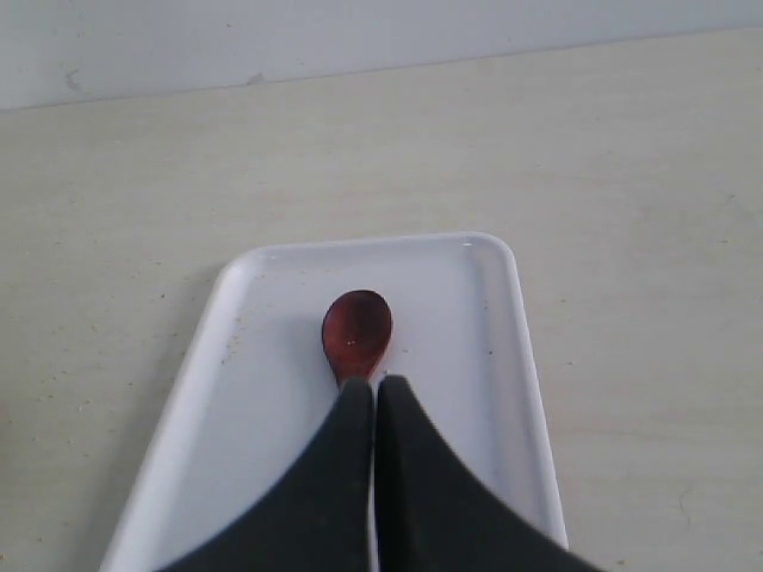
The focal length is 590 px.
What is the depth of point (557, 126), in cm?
50.2
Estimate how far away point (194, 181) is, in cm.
52.3
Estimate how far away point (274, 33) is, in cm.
62.6
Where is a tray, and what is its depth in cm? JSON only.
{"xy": [253, 393], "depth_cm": 32.4}
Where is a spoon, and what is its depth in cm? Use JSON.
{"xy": [355, 333], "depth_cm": 33.4}
